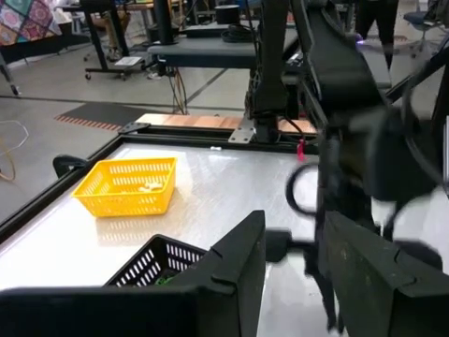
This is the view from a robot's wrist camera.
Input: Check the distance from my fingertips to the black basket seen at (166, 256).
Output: The fingertips are 35.3cm from the black basket.
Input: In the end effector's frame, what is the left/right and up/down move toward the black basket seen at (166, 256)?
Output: Go 15.0cm left and 19.5cm down.
